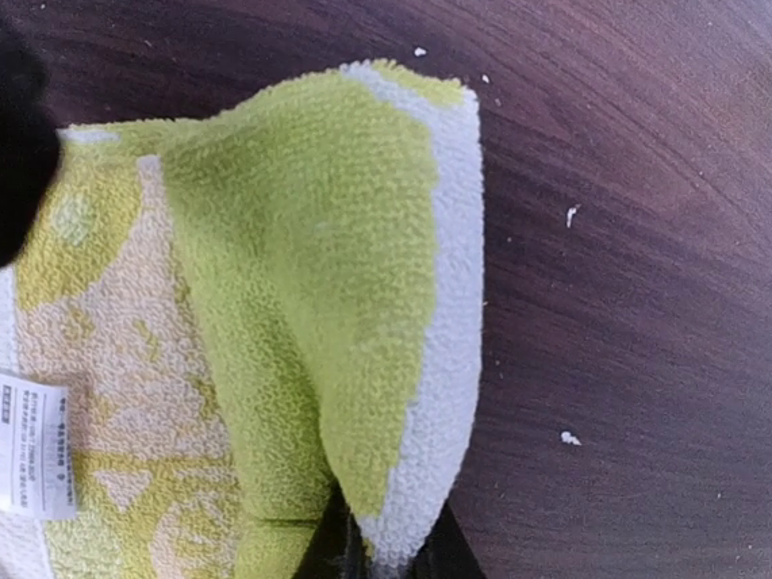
**If the gripper moves right in the camera's view, relative to the white care label at <6, 422> is it heading toward it or away from it?**
away from it

**If each half of the frame held a separate inventory, which half's inventory, right or left, would be missing the white care label at <6, 422>?**
right

